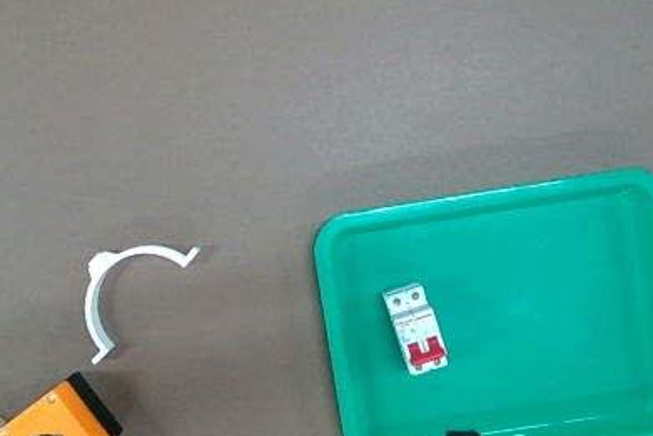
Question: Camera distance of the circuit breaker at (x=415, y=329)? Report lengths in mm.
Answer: 581

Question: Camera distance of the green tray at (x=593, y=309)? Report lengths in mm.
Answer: 624

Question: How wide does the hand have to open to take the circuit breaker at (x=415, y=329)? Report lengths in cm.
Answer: 3.9

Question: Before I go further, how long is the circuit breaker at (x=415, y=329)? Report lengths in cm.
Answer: 7.7

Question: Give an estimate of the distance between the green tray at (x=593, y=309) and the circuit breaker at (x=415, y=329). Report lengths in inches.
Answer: 7.4

